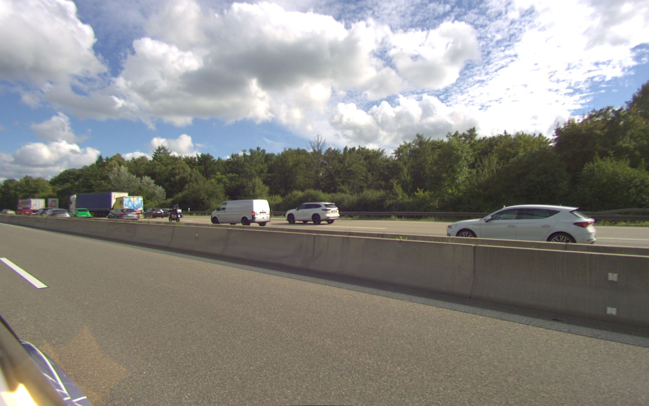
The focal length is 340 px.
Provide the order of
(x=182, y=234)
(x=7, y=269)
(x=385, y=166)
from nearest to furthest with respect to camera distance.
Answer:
1. (x=7, y=269)
2. (x=182, y=234)
3. (x=385, y=166)

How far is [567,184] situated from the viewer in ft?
93.0

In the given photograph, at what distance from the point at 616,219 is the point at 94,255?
50.9ft

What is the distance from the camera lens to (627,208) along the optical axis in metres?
25.2

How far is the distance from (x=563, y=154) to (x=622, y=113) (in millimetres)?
6143

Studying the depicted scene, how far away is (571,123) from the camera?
3086cm

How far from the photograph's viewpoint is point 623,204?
2528cm

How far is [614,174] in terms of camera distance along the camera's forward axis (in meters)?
24.9

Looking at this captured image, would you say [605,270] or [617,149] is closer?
[605,270]

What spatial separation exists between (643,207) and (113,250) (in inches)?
1335

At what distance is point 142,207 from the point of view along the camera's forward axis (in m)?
43.2

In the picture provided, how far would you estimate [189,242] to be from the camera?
1139 cm

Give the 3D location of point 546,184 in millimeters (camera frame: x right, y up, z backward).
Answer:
(19413, 1481, -28894)

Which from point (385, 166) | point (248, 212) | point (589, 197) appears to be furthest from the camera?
point (385, 166)

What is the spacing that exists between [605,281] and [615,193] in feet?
92.5

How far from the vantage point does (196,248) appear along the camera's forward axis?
1092 centimetres

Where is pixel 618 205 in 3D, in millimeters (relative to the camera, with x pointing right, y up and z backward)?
(22520, -296, -25370)

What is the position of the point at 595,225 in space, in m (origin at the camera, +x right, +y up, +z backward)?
(7.66, -0.64, -9.37)

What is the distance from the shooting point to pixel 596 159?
30.3m

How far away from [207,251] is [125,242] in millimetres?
6545

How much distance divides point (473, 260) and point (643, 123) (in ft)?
120

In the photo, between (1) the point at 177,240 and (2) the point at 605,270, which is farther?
(1) the point at 177,240

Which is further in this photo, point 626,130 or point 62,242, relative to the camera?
point 626,130
